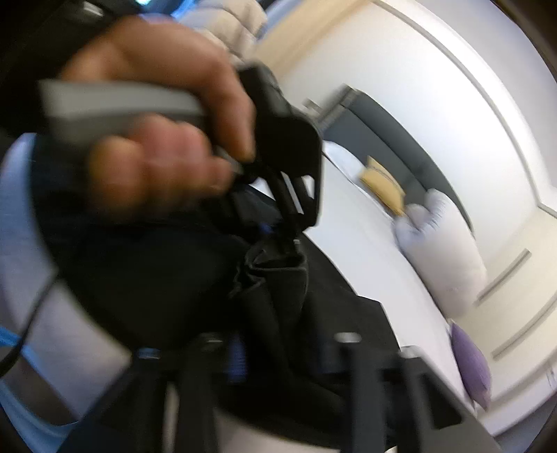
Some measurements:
Compute the depth of pixel (x=410, y=161) in camera coordinates. -> roughly 1.65 metres
I'd like to know the distance between the dark headboard at pixel (x=399, y=138) and pixel (x=315, y=73). -> roughly 1.02 metres
What's the z-distance of pixel (x=354, y=163) from the camera? -> roughly 1.44 metres
Tell me which of pixel (x=341, y=140) and pixel (x=162, y=297) sits nearer to the lens. -> pixel (x=162, y=297)
quick q: pixel (x=359, y=64) farther from cam than pixel (x=104, y=280)? Yes or no? -> yes
Find the distance between the dark headboard at pixel (x=399, y=138) and the camera. -> roughly 1.59 metres
How far apart, point to point, are pixel (x=410, y=161) and pixel (x=359, y=64)? -> roughly 1.08 metres
